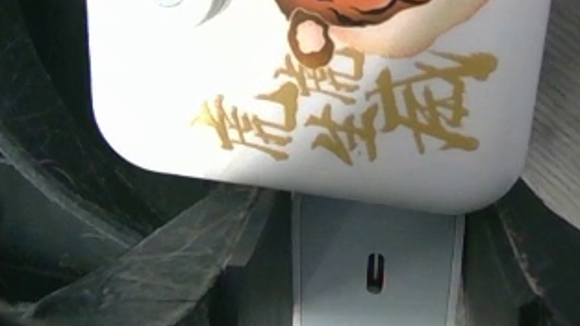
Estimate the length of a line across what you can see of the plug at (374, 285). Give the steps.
Real size ≈ 2.5 cm
Edge pixels: (293, 278), (454, 293)
Apparent size = √((454 − 293)² + (293 − 278)²) = 162 px
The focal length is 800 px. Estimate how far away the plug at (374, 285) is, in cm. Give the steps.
Distance = focal length × real size / apparent size = 800 × 2.5 / 162 = 12.3 cm
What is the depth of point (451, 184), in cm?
9.7
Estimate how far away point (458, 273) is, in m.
0.122
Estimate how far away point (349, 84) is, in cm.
9.2
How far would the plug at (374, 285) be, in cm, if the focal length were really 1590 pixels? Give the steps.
Distance = focal length × real size / apparent size = 1590 × 2.5 / 162 = 24.5 cm
